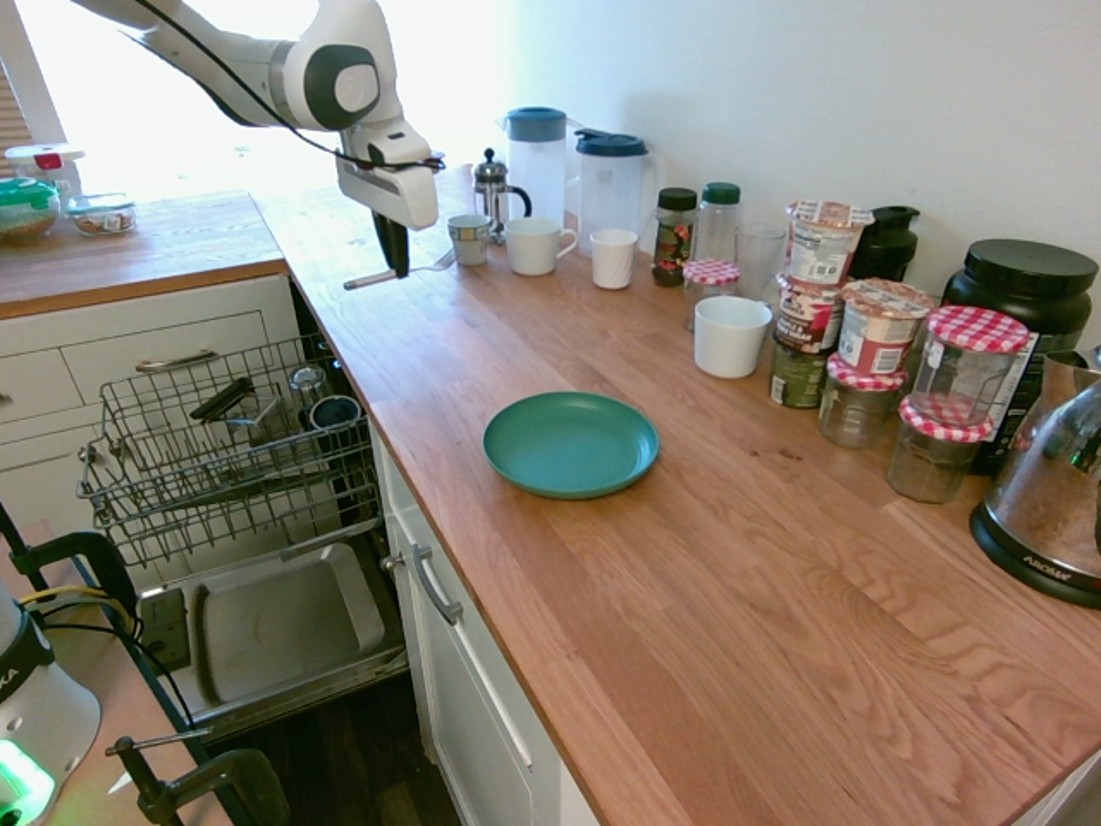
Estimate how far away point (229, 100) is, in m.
0.74
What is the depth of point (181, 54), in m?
0.66
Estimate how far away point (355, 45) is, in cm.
72.7
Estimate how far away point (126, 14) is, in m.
0.53
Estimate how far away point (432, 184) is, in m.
0.83
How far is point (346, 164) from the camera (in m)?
0.91
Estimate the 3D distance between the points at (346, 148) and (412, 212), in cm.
11.6
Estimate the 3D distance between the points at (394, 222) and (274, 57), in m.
0.24
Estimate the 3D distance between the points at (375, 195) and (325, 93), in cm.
18.8
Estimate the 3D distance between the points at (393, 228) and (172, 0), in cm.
38.5
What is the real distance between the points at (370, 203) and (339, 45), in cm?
22.2
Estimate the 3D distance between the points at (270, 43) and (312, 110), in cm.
8.8
